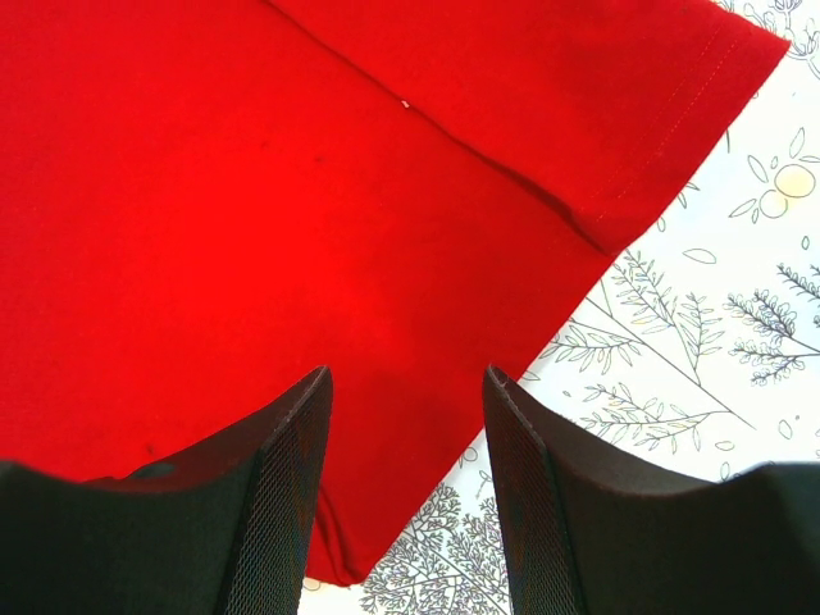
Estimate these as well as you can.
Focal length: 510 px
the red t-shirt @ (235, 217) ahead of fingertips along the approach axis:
9 centimeters.
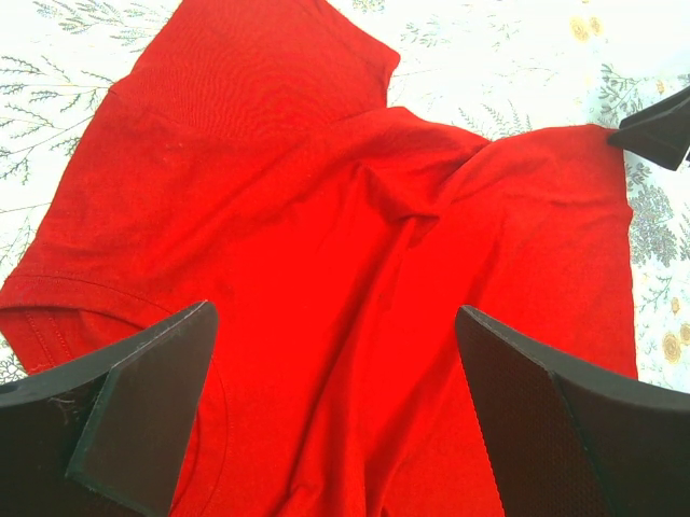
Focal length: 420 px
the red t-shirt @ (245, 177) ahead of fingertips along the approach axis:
15 centimeters.
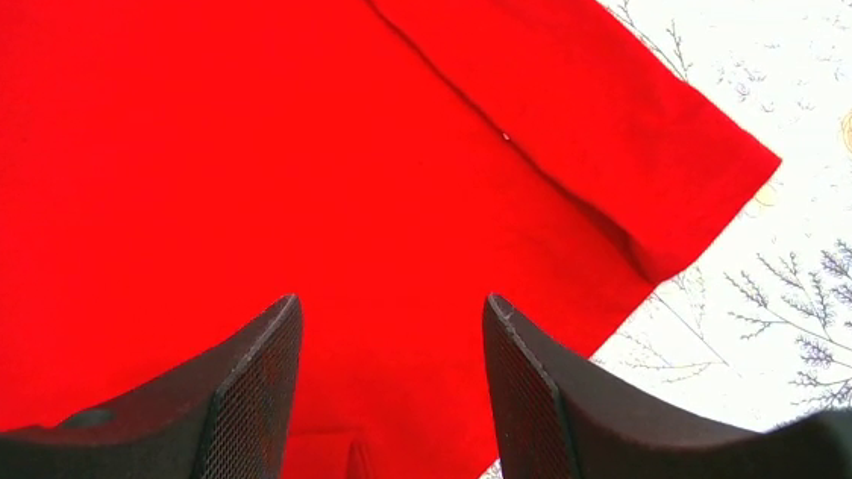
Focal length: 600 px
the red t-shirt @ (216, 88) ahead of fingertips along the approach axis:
16 centimeters.
